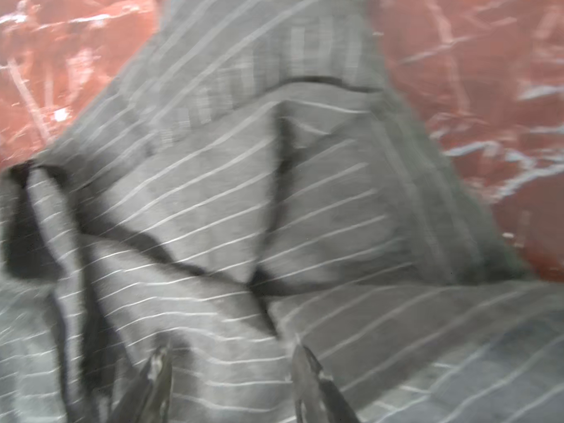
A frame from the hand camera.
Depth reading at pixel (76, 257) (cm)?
approx. 15.7 cm
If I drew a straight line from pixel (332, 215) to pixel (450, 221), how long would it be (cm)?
approx. 5.0 cm
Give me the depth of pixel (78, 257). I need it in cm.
approx. 15.8 cm
